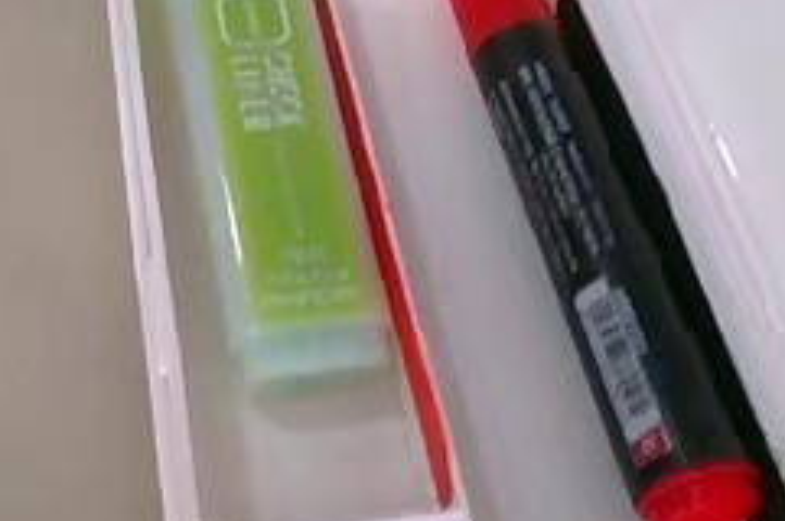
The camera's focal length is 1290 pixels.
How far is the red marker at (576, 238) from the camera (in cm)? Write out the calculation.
Real size ≈ 1.5 cm
Endpoints: (544, 253), (633, 213)
Size in the image = √((633 - 544)² + (253 - 213)²) = 98 px
Depth = focal length × real size / size in the image = 1290 × 1.5 / 98 = 19.7 cm
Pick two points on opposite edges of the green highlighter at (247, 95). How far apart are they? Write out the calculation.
Real size ≈ 2.4 cm
Endpoints: (188, 107), (328, 79)
Size in the image = √((328 - 188)² + (107 - 79)²) = 143 px
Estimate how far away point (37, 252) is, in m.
0.220
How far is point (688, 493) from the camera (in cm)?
18.2
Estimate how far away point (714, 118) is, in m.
0.216
